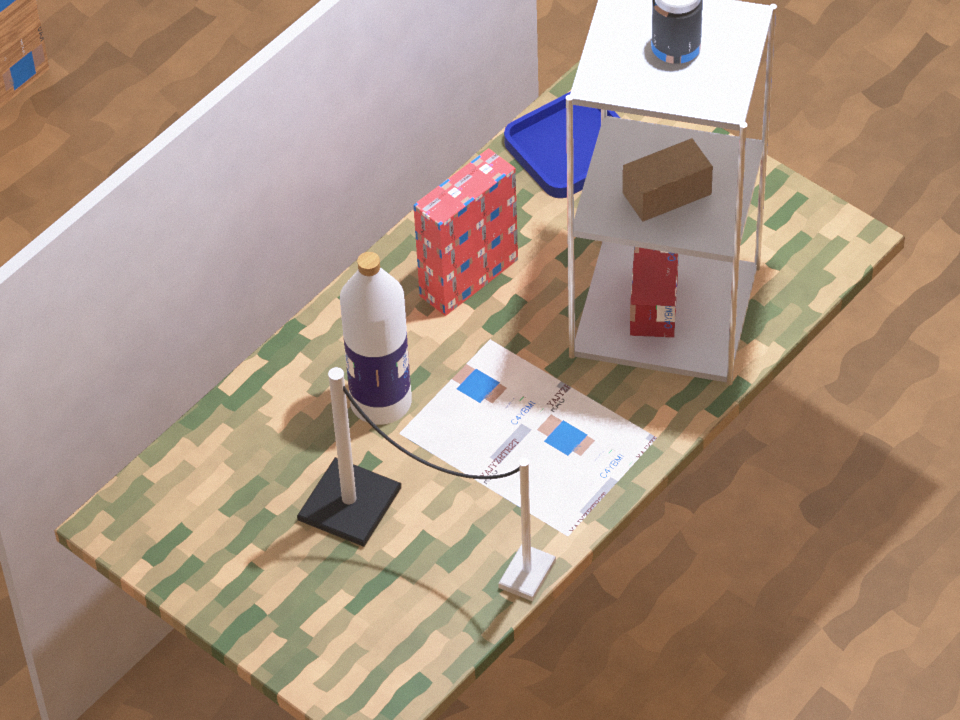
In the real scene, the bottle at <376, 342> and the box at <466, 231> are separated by 26 cm, point to point.
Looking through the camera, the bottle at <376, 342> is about 437 cm away.
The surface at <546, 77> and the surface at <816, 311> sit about 134 cm from each other.
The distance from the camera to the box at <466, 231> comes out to 454 cm.
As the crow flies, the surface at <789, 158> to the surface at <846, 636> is 102 cm.
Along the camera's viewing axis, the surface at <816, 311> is 462 cm out.
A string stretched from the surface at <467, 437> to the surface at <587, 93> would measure 59 cm.
